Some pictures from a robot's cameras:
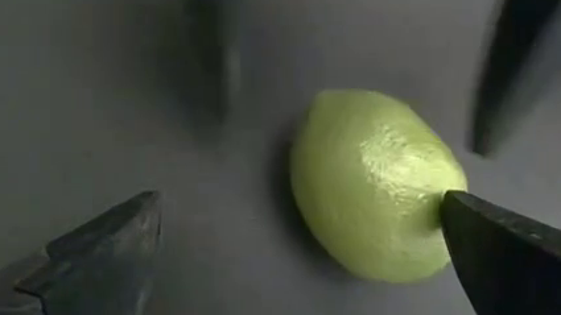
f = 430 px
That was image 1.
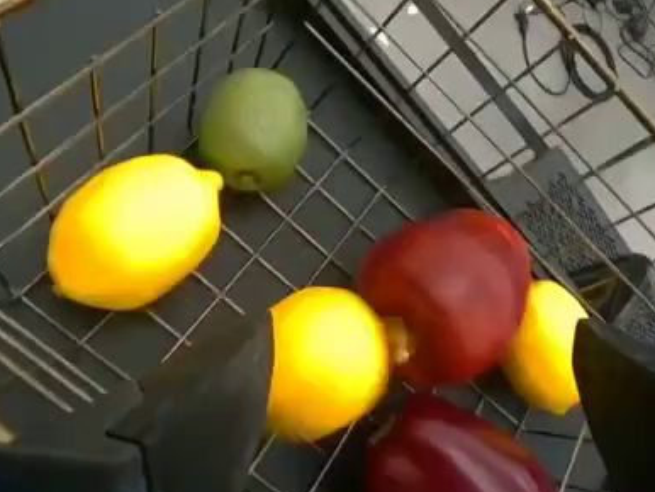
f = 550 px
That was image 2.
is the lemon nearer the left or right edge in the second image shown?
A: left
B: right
A
